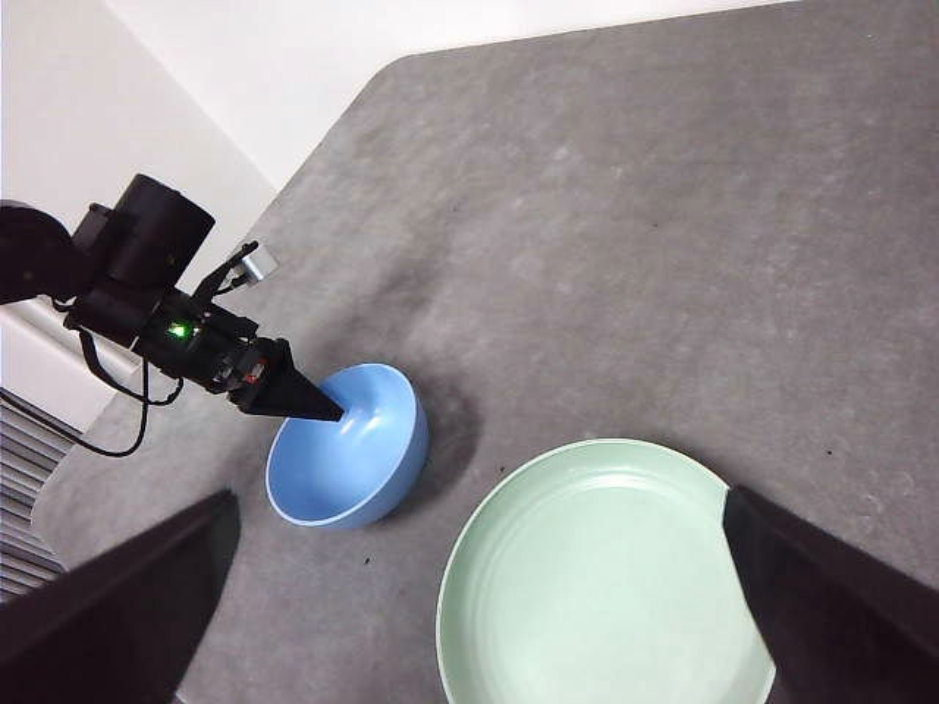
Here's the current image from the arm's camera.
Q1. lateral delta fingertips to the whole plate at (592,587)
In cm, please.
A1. Right: 6.6 cm.

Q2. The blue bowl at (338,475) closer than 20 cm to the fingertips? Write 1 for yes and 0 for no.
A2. 0

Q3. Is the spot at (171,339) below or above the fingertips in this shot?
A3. Above.

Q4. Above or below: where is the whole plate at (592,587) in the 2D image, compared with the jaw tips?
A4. Below.

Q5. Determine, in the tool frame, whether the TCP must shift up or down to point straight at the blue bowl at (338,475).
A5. Down.

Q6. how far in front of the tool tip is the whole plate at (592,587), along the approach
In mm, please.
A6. About 217 mm.

